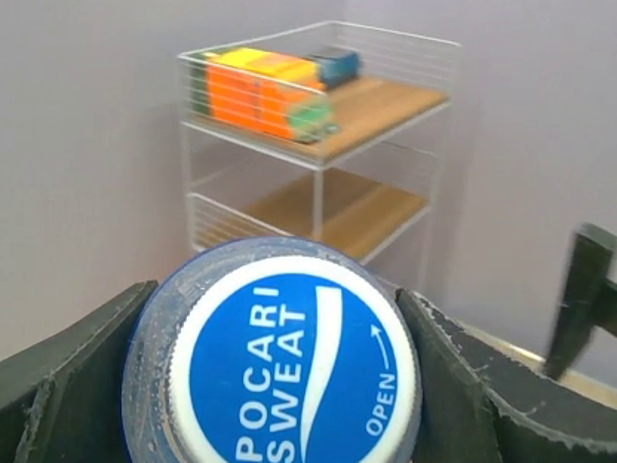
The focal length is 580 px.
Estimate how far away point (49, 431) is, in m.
0.083
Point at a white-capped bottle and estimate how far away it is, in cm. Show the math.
Location: (272, 386)
Edge pixels: (122, 396), (420, 396)
Apparent size = 420 - 122 = 298 px
Real size ≈ 5.5 cm
Depth = focal length * real size / apparent size = 580 * 5.5 / 298 = 10.7 cm
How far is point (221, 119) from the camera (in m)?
0.646
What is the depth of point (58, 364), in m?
0.092
